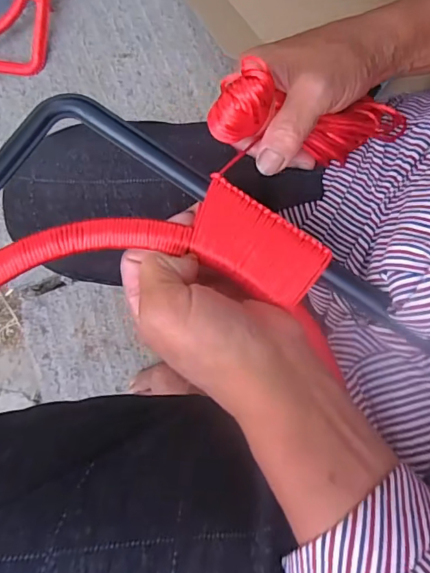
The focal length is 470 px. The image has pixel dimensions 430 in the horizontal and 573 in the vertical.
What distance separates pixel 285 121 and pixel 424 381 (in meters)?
0.176

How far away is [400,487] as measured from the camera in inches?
10.08

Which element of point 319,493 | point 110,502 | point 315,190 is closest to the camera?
point 319,493

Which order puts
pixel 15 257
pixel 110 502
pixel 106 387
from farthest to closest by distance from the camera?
pixel 106 387 > pixel 110 502 > pixel 15 257

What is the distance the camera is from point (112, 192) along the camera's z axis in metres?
0.368

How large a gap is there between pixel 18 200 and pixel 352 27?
301 mm

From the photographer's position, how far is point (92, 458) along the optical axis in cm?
31.5

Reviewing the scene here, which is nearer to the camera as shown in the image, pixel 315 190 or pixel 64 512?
pixel 64 512

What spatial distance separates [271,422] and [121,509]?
0.369 feet

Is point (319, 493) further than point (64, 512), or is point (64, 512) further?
point (64, 512)

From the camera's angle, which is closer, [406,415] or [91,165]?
[406,415]

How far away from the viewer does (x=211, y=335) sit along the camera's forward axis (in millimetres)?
237

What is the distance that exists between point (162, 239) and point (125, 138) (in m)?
0.068

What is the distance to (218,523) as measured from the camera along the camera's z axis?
301 millimetres

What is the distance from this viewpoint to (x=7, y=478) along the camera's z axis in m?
0.294

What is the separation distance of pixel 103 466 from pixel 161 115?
0.590m

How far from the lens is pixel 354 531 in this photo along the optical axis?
0.244m

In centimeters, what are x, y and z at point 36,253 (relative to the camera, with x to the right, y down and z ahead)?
(-10.5, -2.2, 27.3)

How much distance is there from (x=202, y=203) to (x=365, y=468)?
0.162m

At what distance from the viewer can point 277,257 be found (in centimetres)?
28.9

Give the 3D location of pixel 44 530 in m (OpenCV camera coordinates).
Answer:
(-0.092, 0.125, 0.282)

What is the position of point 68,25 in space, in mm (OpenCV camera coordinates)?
(-259, -460, 742)

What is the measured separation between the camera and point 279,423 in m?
0.246
